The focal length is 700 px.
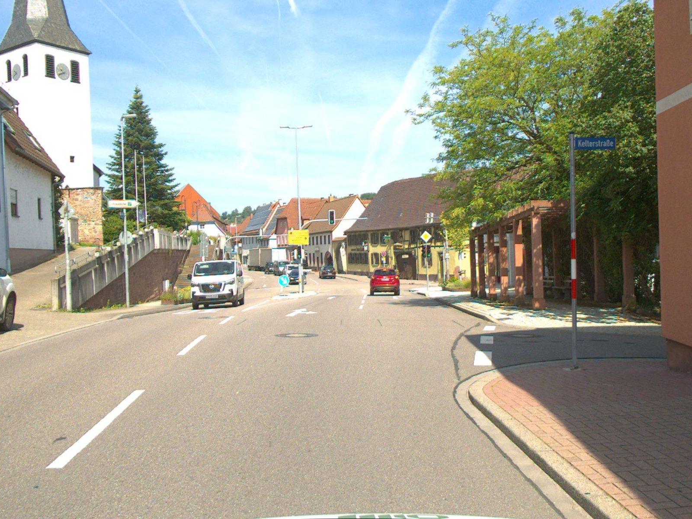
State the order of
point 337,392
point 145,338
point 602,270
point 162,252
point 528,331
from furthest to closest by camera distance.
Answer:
point 162,252 > point 602,270 > point 528,331 > point 145,338 > point 337,392

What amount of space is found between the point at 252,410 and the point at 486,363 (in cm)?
409

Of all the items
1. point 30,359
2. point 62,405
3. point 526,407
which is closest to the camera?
point 526,407

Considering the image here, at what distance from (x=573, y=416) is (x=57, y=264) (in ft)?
107

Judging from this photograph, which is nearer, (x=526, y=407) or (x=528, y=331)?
(x=526, y=407)

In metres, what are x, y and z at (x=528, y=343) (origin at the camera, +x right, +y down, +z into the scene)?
(3.25, 1.42, 12.38)

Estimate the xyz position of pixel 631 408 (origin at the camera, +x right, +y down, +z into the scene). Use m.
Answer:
(2.61, 1.30, 6.35)

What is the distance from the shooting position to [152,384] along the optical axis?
845 centimetres

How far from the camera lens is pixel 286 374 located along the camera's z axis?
902 centimetres

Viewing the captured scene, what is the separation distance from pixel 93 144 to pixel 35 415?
228 feet

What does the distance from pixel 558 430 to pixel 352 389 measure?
280 cm

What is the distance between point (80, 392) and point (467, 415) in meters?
4.45

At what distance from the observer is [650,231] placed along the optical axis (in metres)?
9.23

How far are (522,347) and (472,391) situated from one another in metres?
3.82

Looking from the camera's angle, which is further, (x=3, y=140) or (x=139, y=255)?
(x=139, y=255)

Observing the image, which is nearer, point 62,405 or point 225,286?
point 62,405

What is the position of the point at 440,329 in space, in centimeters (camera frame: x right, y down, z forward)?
(207, 145, 1519)

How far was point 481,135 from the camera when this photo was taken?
24.3m

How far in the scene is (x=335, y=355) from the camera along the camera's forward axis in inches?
421

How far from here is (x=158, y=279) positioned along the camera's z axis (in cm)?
4624

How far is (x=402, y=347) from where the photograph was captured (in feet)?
38.4

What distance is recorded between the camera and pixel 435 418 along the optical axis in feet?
21.6

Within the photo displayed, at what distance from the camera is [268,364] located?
9889mm
